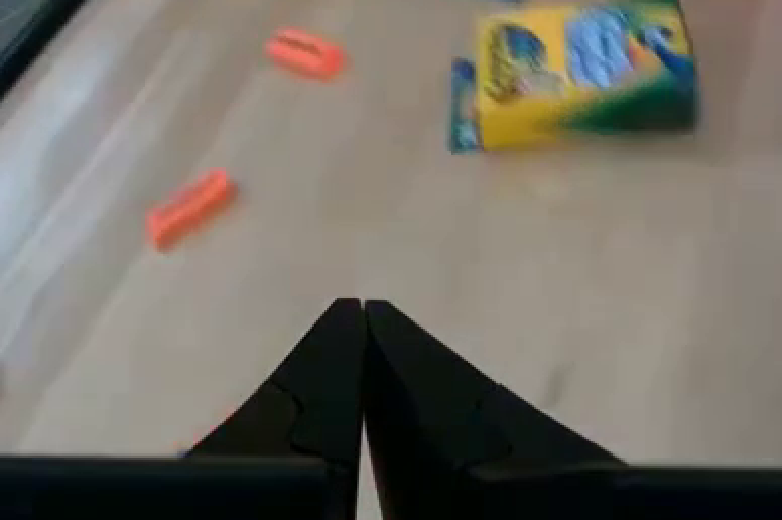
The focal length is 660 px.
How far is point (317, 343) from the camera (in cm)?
8.6
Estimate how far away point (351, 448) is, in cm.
6.1
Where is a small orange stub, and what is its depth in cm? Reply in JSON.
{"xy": [301, 49], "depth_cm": 43.1}
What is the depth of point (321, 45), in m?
0.42
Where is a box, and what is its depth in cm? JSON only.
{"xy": [583, 69], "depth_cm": 31.5}
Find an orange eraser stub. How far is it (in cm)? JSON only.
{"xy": [202, 198], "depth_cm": 37.8}
